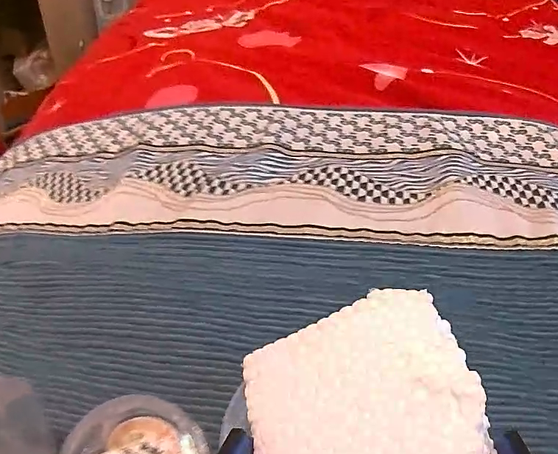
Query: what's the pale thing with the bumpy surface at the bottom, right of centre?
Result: a nubby cloth, looks like a towel
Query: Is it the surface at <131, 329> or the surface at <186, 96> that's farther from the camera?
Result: the surface at <186, 96>
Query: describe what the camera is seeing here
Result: A pale, bumpy-textured cloth is near the gripper above blue ribbed fabric with a patterned border, with a clear round container at lower left and bright red printed bedding behind.
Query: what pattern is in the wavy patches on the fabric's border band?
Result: black and white checks
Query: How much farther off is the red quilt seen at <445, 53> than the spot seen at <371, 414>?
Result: 0.39 metres
